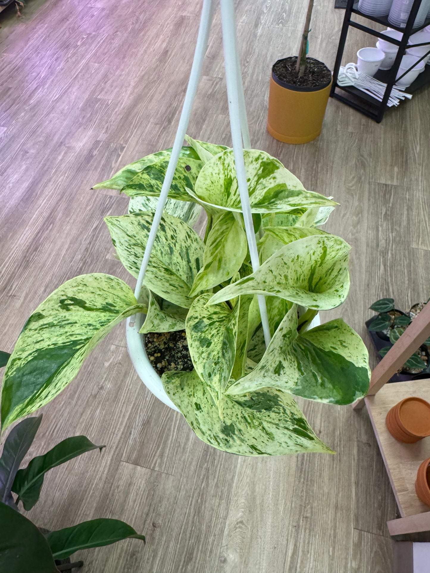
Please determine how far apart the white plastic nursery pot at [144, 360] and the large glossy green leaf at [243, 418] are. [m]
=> Looks like 0.092 m.
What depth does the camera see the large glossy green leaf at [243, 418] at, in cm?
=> Estimated at 41.6 cm.
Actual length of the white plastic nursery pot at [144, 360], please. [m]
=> Around 0.153 m long.
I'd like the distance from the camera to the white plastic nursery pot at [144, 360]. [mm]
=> The camera is 449 mm from the white plastic nursery pot at [144, 360].
